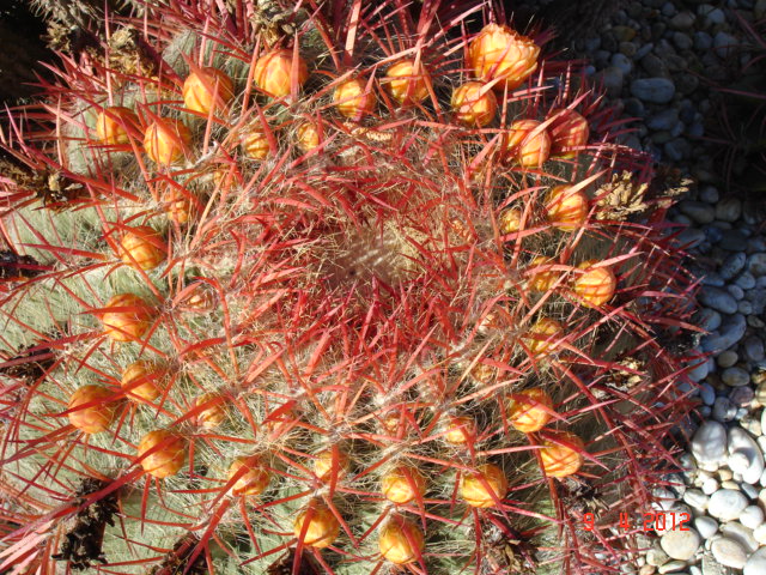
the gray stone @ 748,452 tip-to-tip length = 4.7 centimetres.
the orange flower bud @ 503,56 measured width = 3.8 centimetres.
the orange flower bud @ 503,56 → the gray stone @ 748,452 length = 41.9 centimetres.
